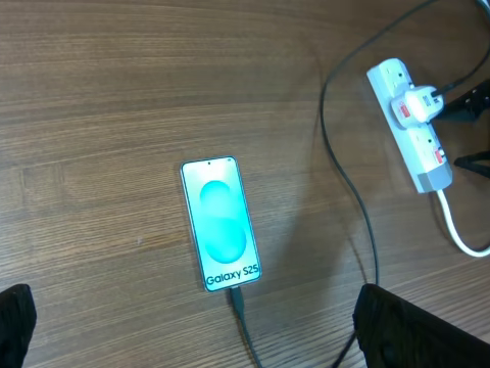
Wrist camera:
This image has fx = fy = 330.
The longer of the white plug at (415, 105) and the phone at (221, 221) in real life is the phone.
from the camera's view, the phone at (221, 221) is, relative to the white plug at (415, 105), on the left.
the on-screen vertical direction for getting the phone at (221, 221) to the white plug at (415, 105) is up
